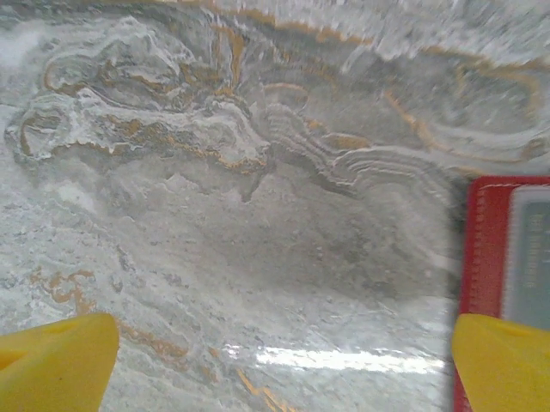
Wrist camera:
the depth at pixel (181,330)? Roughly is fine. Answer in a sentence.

From the look of it, pixel (181,330) is 13 centimeters from the camera.

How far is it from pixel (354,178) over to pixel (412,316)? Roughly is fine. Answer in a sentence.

The distance from pixel (354,178) to pixel (412,316) is 6 centimeters.

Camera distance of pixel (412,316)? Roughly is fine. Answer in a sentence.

From where the picture was taken, pixel (412,316) is about 13 centimeters away.

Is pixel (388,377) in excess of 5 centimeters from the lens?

yes

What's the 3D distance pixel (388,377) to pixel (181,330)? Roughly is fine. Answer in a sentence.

The distance from pixel (388,377) to pixel (181,330) is 8 centimeters.

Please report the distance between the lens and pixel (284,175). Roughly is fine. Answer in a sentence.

In camera coordinates, pixel (284,175) has a depth of 13 centimeters.

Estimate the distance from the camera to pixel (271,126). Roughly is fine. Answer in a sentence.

The range from the camera to pixel (271,126) is 12 centimeters.

